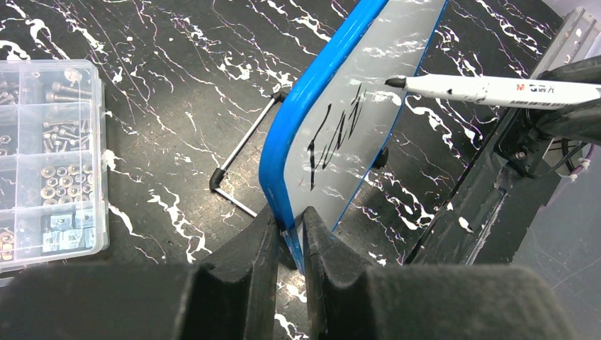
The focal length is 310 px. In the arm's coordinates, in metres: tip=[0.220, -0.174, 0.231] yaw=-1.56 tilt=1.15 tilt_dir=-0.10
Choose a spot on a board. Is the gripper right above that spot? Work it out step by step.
Board: at (334, 120)
Spot straight below the gripper: (289, 209)
Gap right in the picture ≈ 0.005 m
Gap up in the picture ≈ 0.025 m
Picture right, in the arm's axes = (cos(yaw), sin(yaw)) = (cos(-1.56), sin(-1.56)) = (0.011, -1.000)
Picture up, in the arm's axes = (-sin(yaw), cos(yaw)) = (1.000, 0.011)
Move = gap right · picture right + gap up · picture up = 0.005 · (0.011, -1.000) + 0.025 · (1.000, 0.011) = (0.025, -0.005) m
Target = tip + move = (0.220, -0.174) + (0.025, -0.005) = (0.245, -0.179) m
Length of the move = √(0.025² + (-0.005)²) = 0.025 m
Lined up (within 0.02 m)? 0.025 ≥ 0.02, so no
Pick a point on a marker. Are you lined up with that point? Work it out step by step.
Marker: at (543, 95)
Spot straight below the gripper: (289, 209)
Gap right in the picture ≈ 0.083 m
Gap up in the picture ≈ 0.036 m
Picture right, in the arm's axes = (cos(yaw), sin(yaw)) = (cos(-1.56), sin(-1.56)) = (0.011, -1.000)
Picture up, in the arm's axes = (-sin(yaw), cos(yaw)) = (1.000, 0.011)
Move = gap right · picture right + gap up · picture up = 0.083 · (0.011, -1.000) + 0.036 · (1.000, 0.011) = (0.037, -0.083) m
Target = tip + move = (0.220, -0.174) + (0.037, -0.083) = (0.257, -0.257) m
Length of the move = √(0.037² + (-0.083)²) = 0.091 m
Lined up (within 0.02 m)? 0.091 ≥ 0.02, so no
